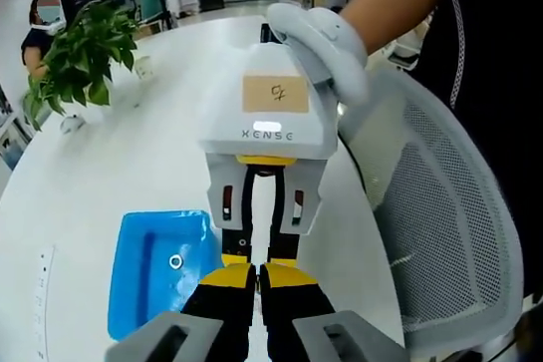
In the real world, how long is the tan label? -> Approx. 25mm
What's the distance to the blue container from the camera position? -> Approx. 253mm
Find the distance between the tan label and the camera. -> Approx. 79mm
